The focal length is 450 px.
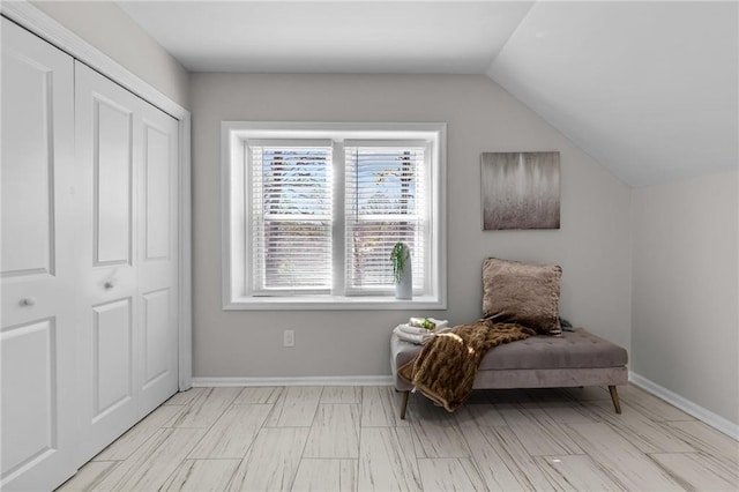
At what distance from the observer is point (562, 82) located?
2.93 meters

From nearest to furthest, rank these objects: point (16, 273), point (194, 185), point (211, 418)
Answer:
1. point (16, 273)
2. point (211, 418)
3. point (194, 185)

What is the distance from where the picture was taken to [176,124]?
10.7ft

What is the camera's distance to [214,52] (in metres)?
3.10

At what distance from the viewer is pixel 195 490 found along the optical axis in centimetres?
203

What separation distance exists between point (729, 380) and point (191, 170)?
12.5ft

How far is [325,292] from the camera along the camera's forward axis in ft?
12.2

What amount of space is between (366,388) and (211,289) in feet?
4.62

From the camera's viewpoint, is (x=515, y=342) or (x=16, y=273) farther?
(x=515, y=342)

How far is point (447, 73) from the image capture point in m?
3.45

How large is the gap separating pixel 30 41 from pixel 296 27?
1.38m

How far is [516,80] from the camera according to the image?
3240 mm

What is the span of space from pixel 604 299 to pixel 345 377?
6.93 feet

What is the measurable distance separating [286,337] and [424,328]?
1.11m

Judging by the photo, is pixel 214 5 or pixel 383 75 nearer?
pixel 214 5

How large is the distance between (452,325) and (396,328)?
53 cm

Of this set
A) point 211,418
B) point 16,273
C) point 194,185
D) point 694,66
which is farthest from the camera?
point 194,185

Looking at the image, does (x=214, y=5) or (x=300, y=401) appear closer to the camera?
(x=214, y=5)

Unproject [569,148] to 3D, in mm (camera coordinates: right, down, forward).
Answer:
(1558, -759, 3486)

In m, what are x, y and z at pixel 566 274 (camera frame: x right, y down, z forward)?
(1.54, 0.22, 3.50)

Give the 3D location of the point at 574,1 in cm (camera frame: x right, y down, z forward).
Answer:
(104, -124, 227)

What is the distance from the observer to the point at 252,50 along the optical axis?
10.0 feet

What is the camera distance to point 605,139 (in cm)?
316
